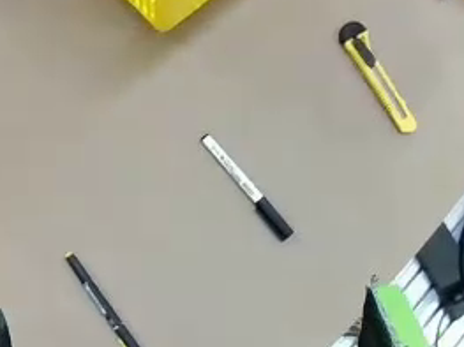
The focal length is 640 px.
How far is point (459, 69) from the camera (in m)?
0.725
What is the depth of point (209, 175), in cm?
65.4
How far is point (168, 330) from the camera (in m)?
0.603
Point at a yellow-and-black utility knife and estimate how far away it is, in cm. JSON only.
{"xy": [355, 36], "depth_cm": 70.9}
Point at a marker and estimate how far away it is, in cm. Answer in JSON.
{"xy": [272, 217], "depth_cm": 64.1}
